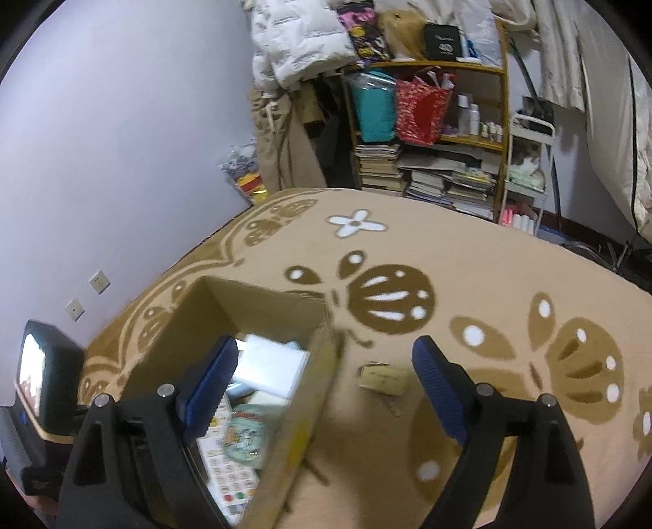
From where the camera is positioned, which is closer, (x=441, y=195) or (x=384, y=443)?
(x=384, y=443)

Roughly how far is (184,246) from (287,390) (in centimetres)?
119.1

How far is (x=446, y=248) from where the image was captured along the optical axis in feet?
1.18

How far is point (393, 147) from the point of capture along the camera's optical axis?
0.97m

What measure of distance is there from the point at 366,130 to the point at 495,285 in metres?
0.89

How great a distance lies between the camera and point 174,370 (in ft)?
0.68

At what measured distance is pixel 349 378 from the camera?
25.2 centimetres

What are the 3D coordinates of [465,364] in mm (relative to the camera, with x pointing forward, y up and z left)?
(230, -102, -153)

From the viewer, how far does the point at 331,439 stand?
0.21 meters

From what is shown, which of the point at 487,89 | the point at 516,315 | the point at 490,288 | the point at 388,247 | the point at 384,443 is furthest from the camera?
the point at 487,89

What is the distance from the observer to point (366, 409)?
0.731 feet

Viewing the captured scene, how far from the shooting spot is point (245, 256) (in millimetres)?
440

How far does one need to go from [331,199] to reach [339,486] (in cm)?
51.9

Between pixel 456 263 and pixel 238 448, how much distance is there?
0.35 meters

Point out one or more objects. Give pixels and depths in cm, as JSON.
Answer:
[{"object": "cluttered bookshelf", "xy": [428, 134], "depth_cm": 78.5}, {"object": "small tan tag", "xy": [383, 378], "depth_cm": 23.5}]

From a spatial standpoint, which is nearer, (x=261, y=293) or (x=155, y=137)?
(x=261, y=293)

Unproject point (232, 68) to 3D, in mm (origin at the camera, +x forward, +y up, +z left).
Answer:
(942, 1074, 490)

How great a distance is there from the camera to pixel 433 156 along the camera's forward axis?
956 millimetres
